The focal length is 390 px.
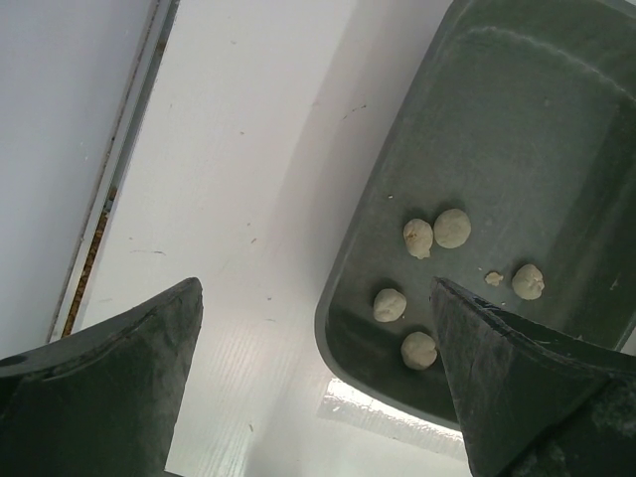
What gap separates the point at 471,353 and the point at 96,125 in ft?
1.17

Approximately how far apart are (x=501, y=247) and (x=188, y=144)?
1.007ft

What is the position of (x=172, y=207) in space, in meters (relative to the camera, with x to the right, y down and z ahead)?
(-0.135, -0.029, 0.352)

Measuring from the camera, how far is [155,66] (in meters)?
0.33

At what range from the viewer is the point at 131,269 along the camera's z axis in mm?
360

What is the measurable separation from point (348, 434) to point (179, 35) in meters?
0.41

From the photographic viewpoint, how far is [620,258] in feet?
1.15

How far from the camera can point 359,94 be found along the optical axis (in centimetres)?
34.2

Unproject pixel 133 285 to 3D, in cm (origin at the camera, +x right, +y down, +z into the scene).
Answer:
(-17.6, 4.4, 36.2)

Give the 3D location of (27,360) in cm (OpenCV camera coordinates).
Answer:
(-5.8, 2.4, 7.6)

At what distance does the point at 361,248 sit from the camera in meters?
0.36

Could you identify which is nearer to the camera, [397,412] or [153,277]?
[153,277]

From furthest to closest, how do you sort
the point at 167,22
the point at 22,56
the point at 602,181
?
the point at 602,181, the point at 167,22, the point at 22,56

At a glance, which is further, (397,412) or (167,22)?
(397,412)

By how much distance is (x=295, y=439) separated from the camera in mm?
397

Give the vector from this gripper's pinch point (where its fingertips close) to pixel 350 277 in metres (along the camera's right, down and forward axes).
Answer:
(0.030, 0.018, 0.218)

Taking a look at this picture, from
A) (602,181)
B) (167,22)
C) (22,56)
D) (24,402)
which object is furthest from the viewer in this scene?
(602,181)

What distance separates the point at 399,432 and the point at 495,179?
10.76 inches

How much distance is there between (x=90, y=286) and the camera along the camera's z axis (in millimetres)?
364

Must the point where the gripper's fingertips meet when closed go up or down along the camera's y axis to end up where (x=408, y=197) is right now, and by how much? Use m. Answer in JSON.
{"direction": "up", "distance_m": 0.057}

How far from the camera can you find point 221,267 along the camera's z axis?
363 millimetres

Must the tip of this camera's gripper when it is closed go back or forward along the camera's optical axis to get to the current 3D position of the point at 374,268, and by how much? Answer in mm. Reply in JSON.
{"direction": "forward", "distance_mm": 218}

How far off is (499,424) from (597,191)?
14.27 inches

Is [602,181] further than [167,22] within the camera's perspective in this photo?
Yes

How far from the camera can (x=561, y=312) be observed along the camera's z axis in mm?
384

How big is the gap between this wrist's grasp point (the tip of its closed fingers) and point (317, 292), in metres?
0.23

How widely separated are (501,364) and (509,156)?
31.4 cm
